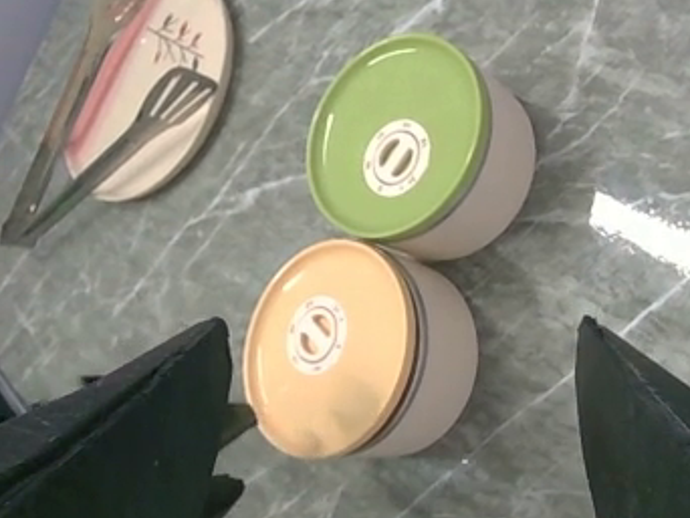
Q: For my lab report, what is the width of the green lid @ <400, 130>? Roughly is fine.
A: 11cm
